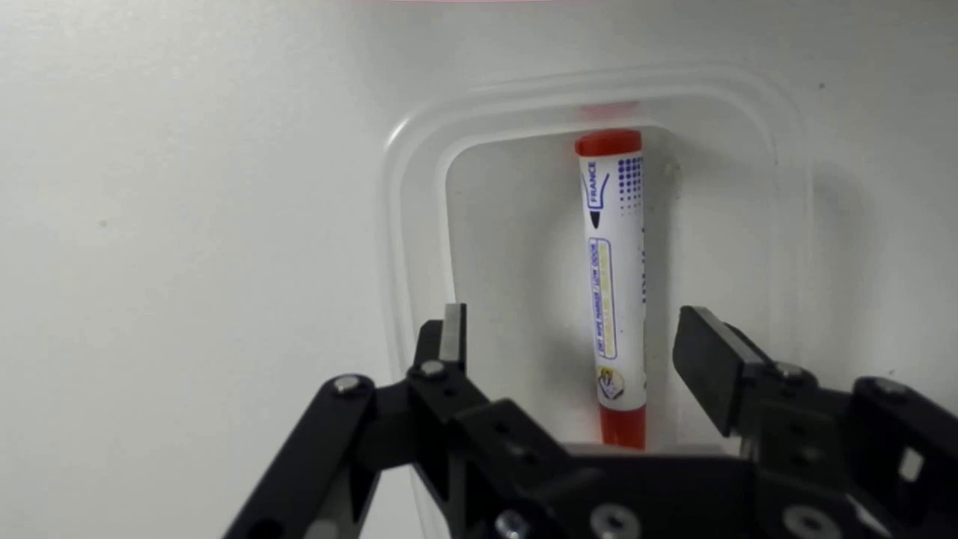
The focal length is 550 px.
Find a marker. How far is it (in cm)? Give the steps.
Pixel: (618, 284)
Edges: (590, 291), (645, 287)
Size in the image = √((645 - 590)² + (291 - 287)²) = 55 px
Actual size ≈ 1.8 cm
Depth = focal length × actual size / size in the image = 550 × 1.8 / 55 = 18.0 cm
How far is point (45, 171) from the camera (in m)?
0.191
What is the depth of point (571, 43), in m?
0.179
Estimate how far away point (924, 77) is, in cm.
18.1
